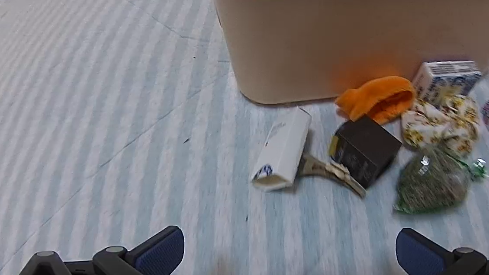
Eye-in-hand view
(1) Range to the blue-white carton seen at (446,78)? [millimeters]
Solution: 249
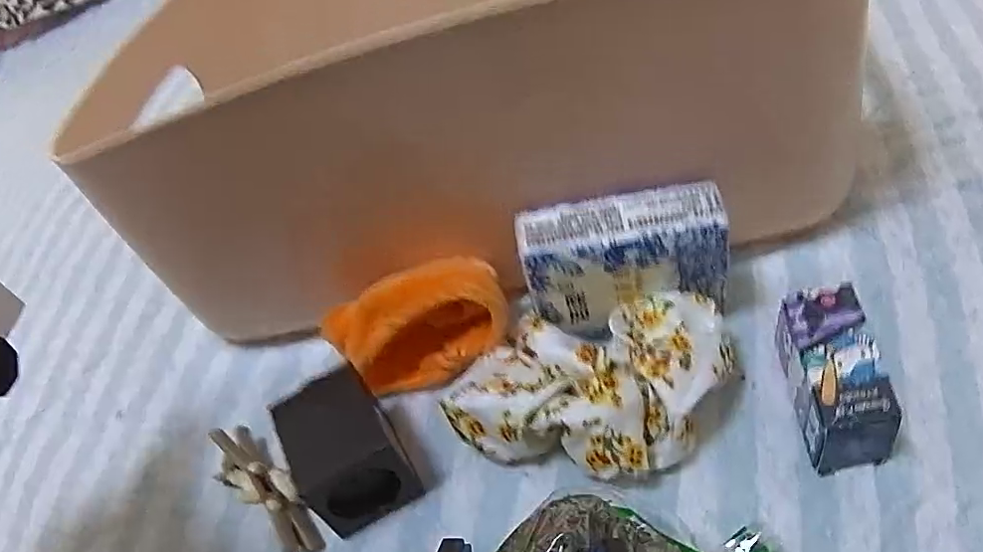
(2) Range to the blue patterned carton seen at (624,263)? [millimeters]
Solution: 222
